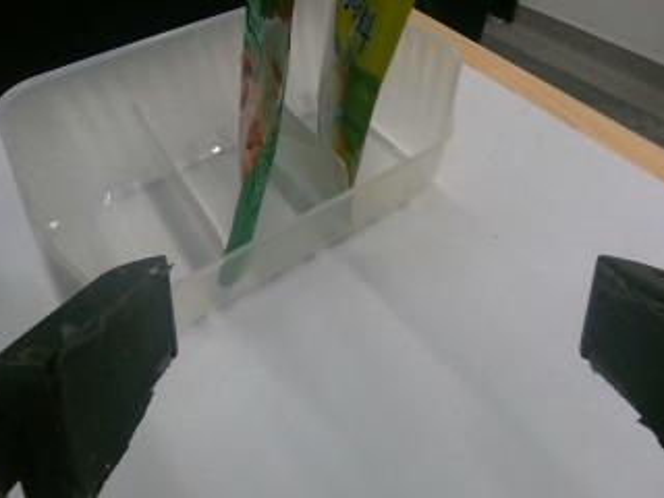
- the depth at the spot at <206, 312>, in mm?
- 257 millimeters
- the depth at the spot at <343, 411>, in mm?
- 226 millimeters
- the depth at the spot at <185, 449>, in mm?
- 219 millimeters
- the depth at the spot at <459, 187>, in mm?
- 316 millimeters
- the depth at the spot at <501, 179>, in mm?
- 320 millimeters
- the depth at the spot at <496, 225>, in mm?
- 294 millimeters
